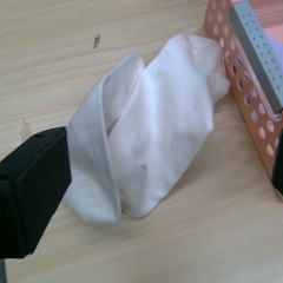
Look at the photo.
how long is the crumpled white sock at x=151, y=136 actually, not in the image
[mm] 177 mm or so.
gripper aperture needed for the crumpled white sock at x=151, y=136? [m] Roughly 0.091 m.
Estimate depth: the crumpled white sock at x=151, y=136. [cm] 19.2 cm.
